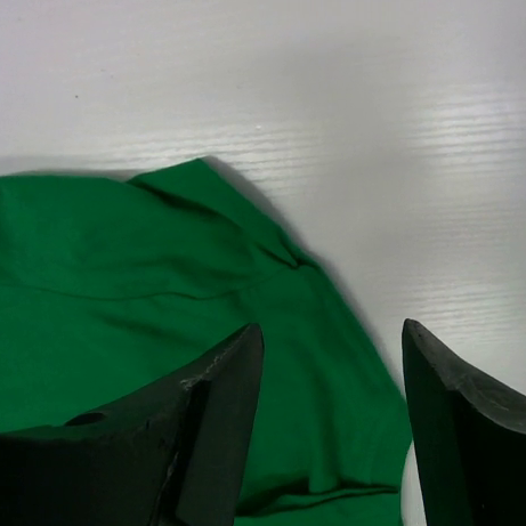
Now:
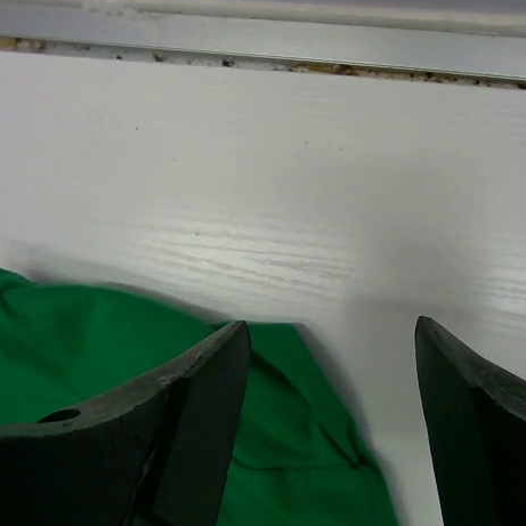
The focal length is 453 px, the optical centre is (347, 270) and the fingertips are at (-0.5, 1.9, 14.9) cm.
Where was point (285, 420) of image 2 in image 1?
[223, 248]
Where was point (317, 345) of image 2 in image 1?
[231, 171]
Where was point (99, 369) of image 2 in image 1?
[36, 256]
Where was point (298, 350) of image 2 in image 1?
[213, 180]
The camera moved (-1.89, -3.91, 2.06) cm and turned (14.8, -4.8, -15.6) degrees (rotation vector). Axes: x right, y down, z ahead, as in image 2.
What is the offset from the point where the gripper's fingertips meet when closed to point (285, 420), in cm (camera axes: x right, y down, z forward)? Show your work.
Same point in image 1: (223, 248)
Lens distortion: small
With the camera's turn undone = (223, 248) rotated by (-14.8, 4.8, 15.6) degrees = (256, 337)
Disparity in y = 337 - 420 = -83 px
Pixels from centre = 337 - 270 = 67 px
Depth = (focal length × move down - pixels from centre × move ahead) / disparity = (453 × (-3.91) - 67 × 2.06) / (-83) = (-1771.23 - 138.02) / (-83) = -1909.25 / (-83) = 23.0 cm
Right of the camera = (x - centre x) × depth / focal length = (285 - 347) × 23.0 / 453 = -3.1 cm
Down from the camera = (y - centre y) × depth / focal length = (420 - 270) × 23.0 / 453 = 7.6 cm
Offset = (right, down, depth) - fingertips = (-3.1, 7.6, 23.0) - (-0.5, 1.9, 14.9) = (-2.6, 5.7, 8.1) cm
Would the fingertips close on that exact spot? no
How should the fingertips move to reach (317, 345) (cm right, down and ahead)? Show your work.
Same point in image 1: (231, 171)
Lens distortion: small
With the camera's turn undone = (231, 171) rotated by (-14.8, 4.8, 15.6) degrees = (287, 268)
Disparity in y = 268 - 345 = -77 px
Pixels from centre = 268 - 270 = -2 px
Depth = (focal length × move down - pixels from centre × move ahead) / disparity = (453 × (-3.91) - (-2) × 2.06) / (-77) = (-1771.23 - (-4.12)) / (-77) = -1767.11 / (-77) = 22.9 cm
Right of the camera = (x - centre x) × depth / focal length = (317 - 347) × 22.9 / 453 = -1.5 cm
Down from the camera = (y - centre y) × depth / focal length = (345 - 270) × 22.9 / 453 = 3.8 cm
Offset = (right, down, depth) - fingertips = (-1.5, 3.8, 22.9) - (-0.5, 1.9, 14.9) = (-1.0, 1.9, 8.0) cm
Would the fingertips close on that exact spot? no
